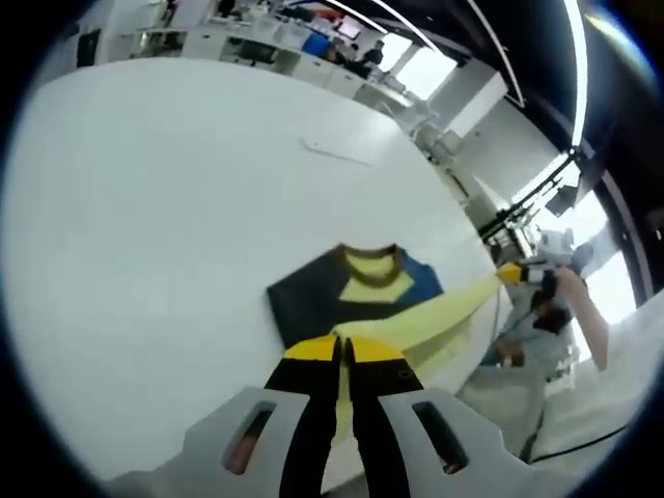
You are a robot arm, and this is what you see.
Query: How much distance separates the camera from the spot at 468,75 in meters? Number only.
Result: 2.865
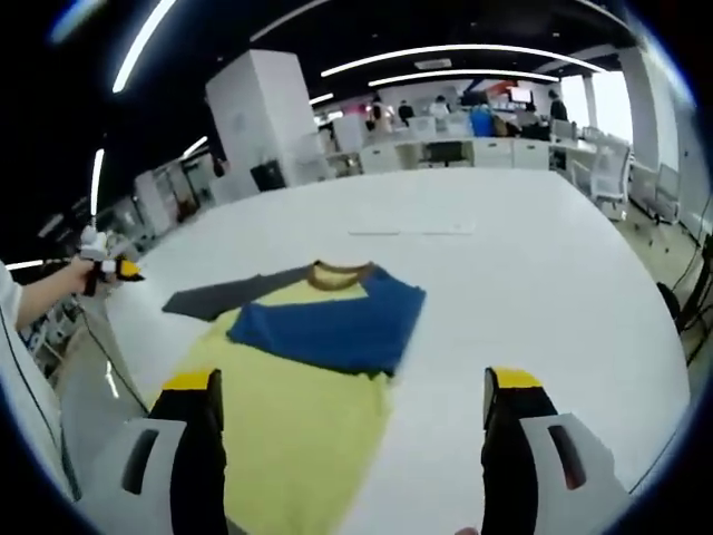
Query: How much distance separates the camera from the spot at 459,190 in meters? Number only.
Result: 0.674
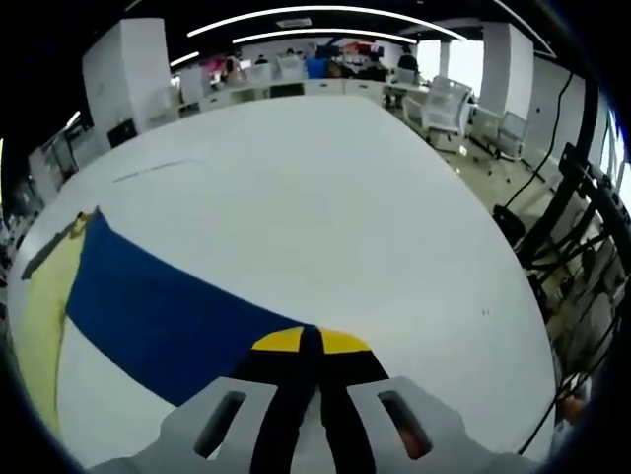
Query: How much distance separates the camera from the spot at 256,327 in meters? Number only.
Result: 0.125
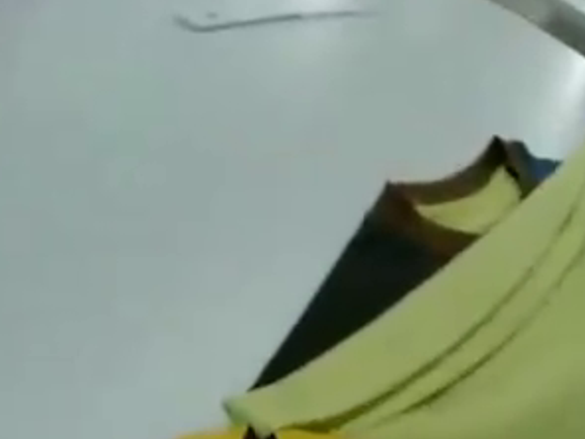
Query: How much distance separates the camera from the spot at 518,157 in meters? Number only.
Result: 0.273
